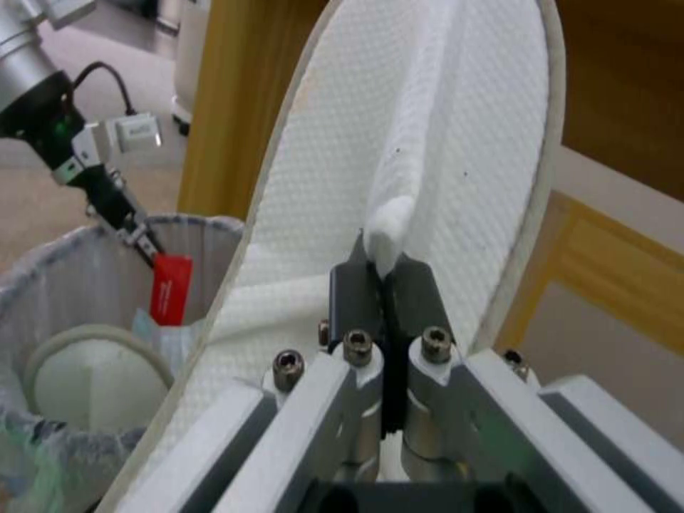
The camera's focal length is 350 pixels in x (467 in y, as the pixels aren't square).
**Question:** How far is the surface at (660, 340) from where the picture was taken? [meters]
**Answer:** Around 0.474m.

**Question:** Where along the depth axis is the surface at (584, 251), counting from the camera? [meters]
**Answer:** Around 0.498m.

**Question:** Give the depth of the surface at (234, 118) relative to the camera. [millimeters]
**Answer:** Around 776mm.

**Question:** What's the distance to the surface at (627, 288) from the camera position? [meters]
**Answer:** Around 0.482m.

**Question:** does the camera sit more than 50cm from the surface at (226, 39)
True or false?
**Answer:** True.

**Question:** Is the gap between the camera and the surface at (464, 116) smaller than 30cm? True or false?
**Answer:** True.

